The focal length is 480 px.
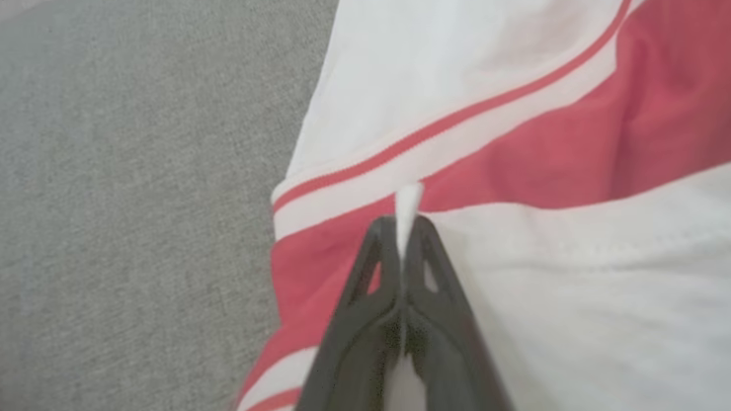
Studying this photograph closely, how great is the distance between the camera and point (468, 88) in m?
0.137

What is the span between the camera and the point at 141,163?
17.3 cm

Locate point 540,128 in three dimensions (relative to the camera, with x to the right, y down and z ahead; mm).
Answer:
(41, -18, 109)

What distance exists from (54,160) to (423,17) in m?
0.145

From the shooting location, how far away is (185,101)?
183 millimetres

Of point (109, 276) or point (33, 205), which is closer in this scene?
point (109, 276)

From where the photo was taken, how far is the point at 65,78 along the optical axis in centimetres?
21.0

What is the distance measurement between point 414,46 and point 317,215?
0.070m

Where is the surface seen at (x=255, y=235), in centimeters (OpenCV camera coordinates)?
(-3.3, 0.9, 14.9)

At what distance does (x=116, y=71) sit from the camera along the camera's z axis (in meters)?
0.203

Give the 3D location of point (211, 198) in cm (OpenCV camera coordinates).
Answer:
(-4.9, -0.3, 15.9)

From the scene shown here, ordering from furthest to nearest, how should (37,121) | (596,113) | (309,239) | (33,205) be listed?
(37,121)
(33,205)
(309,239)
(596,113)

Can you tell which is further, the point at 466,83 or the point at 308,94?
the point at 308,94

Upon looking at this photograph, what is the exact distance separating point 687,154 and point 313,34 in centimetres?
13.5

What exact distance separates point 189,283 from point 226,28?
0.358 feet

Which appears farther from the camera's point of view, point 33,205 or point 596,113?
point 33,205

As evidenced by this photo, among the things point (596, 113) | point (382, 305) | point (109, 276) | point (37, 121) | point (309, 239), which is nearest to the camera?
point (382, 305)

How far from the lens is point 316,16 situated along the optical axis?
189 millimetres

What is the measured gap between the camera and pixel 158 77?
0.194 meters

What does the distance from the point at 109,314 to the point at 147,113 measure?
3.03 inches

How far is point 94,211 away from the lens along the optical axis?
16.8 cm

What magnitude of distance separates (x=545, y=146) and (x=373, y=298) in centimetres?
5.4

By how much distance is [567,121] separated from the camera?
0.107 m
